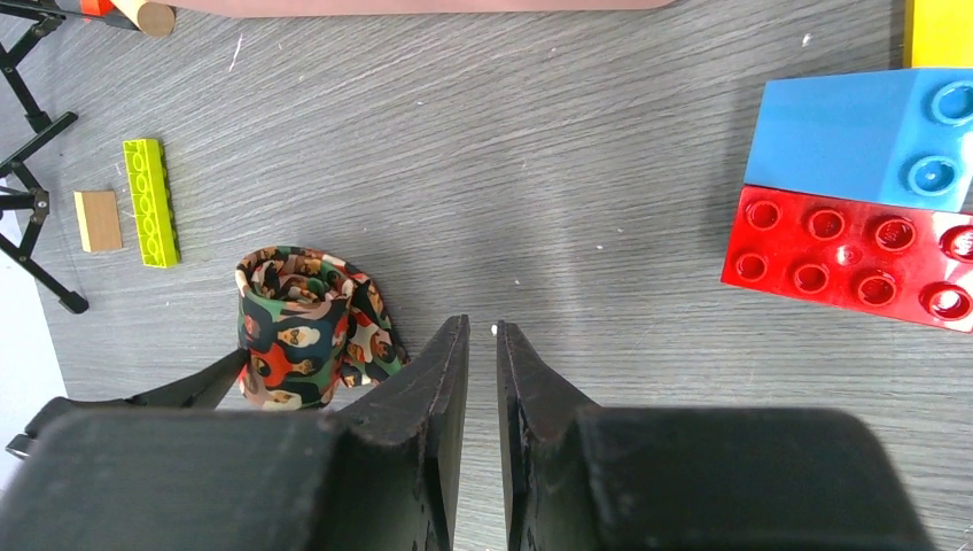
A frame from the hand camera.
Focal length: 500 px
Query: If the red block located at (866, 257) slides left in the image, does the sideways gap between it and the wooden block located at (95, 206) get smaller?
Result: yes
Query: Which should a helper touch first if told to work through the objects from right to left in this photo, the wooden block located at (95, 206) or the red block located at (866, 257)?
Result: the red block
